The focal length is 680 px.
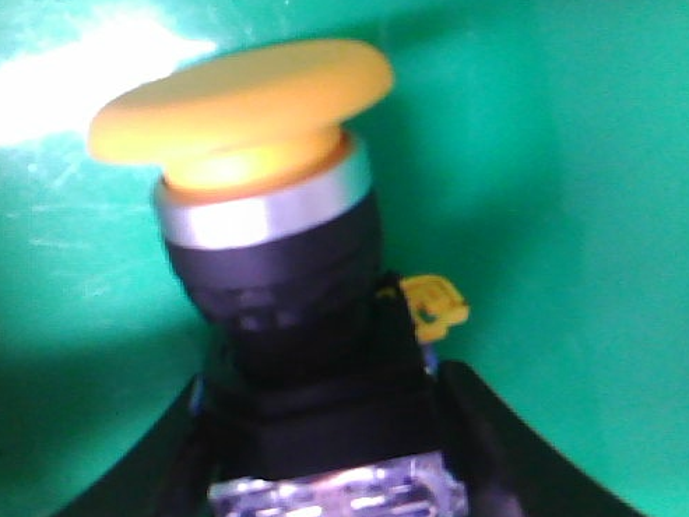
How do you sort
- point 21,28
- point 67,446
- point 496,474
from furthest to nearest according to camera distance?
point 67,446
point 21,28
point 496,474

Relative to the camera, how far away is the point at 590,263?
12.9cm

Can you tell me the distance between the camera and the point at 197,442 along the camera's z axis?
9.2 centimetres

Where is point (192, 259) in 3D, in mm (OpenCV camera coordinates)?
(-20, 0, 91)

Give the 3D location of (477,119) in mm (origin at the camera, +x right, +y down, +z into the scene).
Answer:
(23, -24, 117)

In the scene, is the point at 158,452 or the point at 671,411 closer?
the point at 158,452

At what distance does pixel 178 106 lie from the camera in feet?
0.281

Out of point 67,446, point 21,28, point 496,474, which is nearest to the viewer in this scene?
point 496,474

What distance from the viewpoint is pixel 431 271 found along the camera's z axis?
0.126 m

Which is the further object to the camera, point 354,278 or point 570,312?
point 570,312

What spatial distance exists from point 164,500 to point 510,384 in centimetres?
7.9

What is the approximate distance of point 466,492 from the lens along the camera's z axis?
0.316 ft

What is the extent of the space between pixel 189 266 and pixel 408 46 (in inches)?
2.03

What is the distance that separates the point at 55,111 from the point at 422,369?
0.232 feet

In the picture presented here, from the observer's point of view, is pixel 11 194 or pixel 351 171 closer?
pixel 351 171

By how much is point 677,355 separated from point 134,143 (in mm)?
112

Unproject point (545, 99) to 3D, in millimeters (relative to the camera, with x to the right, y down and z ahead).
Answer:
(34, -27, 117)

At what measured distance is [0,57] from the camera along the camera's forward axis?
0.106 metres

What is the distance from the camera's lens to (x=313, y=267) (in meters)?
0.090

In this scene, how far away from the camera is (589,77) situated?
0.381ft

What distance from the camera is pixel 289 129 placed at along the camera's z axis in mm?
85

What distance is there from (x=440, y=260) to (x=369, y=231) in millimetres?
34
